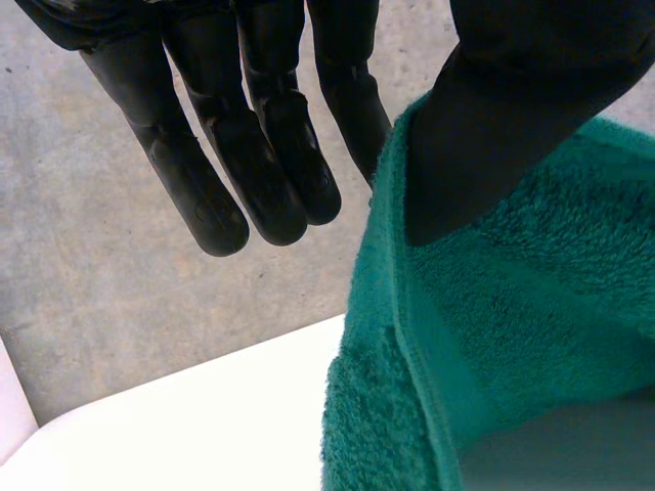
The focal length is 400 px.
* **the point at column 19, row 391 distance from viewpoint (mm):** 537
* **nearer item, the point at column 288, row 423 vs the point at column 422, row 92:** point at column 288, row 423
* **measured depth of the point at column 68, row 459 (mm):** 439
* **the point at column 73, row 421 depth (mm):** 531
